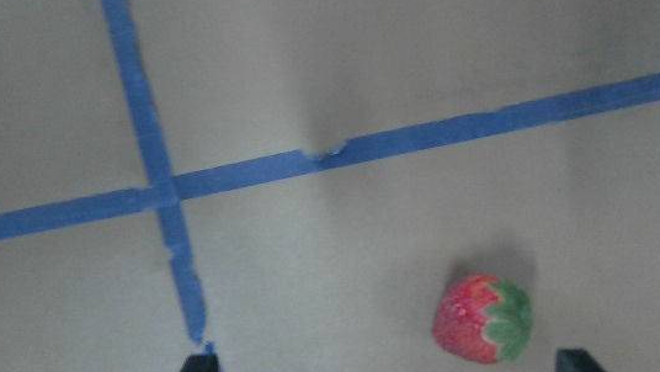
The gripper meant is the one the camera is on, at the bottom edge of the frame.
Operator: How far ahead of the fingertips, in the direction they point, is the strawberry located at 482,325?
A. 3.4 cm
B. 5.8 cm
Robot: A. 3.4 cm
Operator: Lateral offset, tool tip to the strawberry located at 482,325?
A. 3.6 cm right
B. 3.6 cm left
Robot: A. 3.6 cm right
